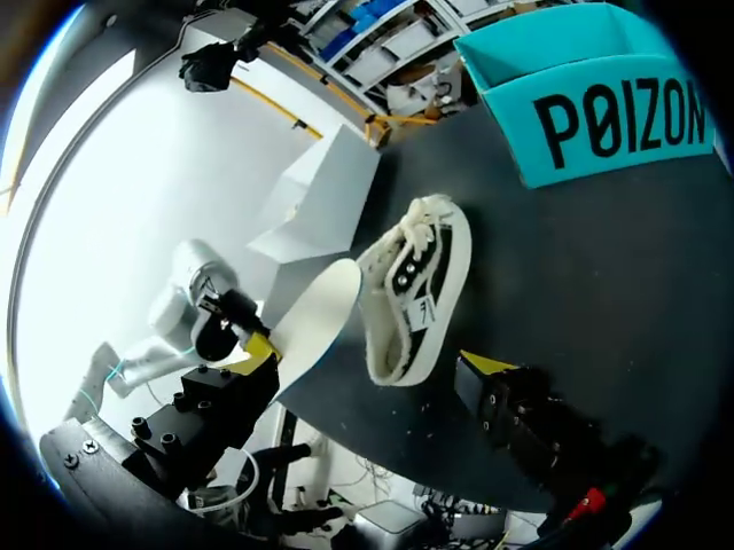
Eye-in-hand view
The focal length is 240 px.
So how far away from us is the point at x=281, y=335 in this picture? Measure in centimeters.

The point at x=281, y=335 sits about 25.4 cm away.

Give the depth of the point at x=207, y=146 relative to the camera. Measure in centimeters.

The camera is 125.3 cm from the point at x=207, y=146.

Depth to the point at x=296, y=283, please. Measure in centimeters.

The depth is 64.8 cm.

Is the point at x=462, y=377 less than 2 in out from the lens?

nope

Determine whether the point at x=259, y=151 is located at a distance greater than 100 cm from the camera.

yep

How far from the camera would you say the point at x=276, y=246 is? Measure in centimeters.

Depth: 62.7 cm.

